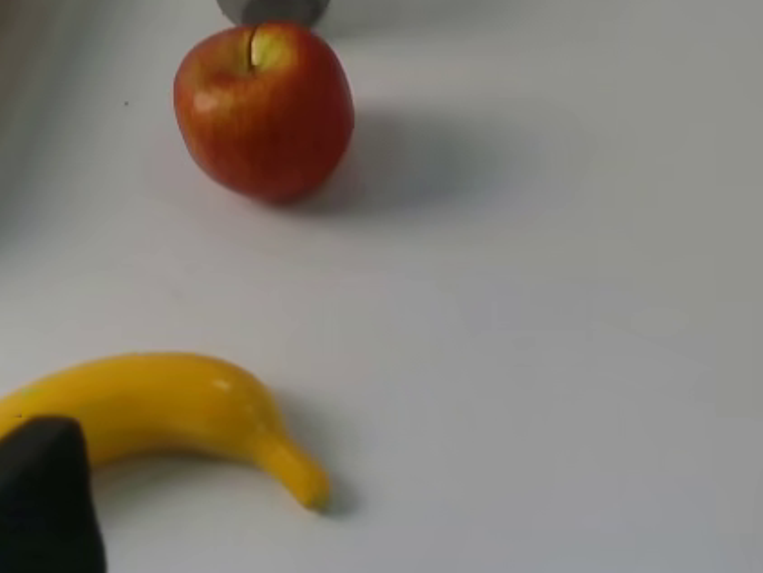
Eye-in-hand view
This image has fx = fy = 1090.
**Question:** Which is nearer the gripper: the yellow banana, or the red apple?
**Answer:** The yellow banana

